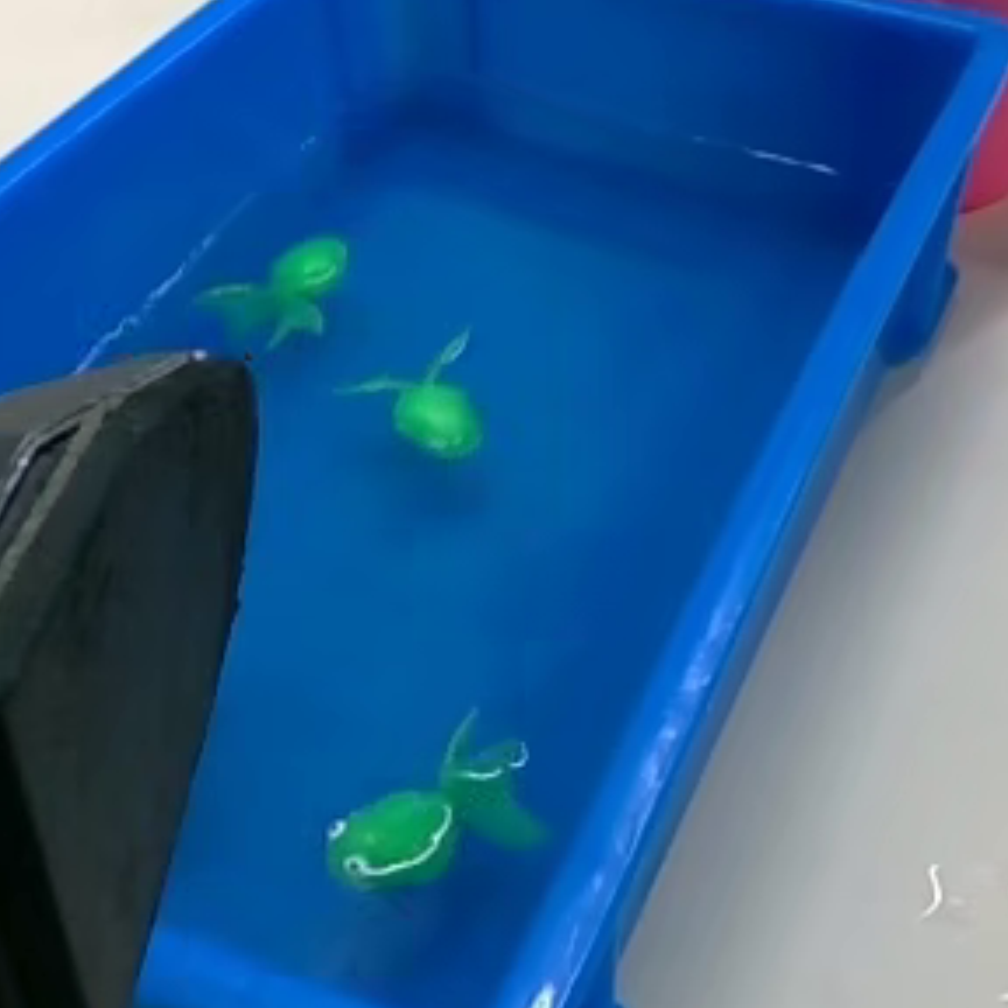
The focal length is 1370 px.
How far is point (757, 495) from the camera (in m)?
0.224
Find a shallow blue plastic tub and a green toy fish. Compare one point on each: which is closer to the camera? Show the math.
Shallow blue plastic tub: pixel (656, 173), depth ≈ 38.9 cm
Green toy fish: pixel (400, 841), depth ≈ 22.7 cm
Depths: 22.7 < 38.9
Answer: green toy fish
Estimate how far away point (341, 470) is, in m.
0.300
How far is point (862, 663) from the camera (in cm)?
27.8
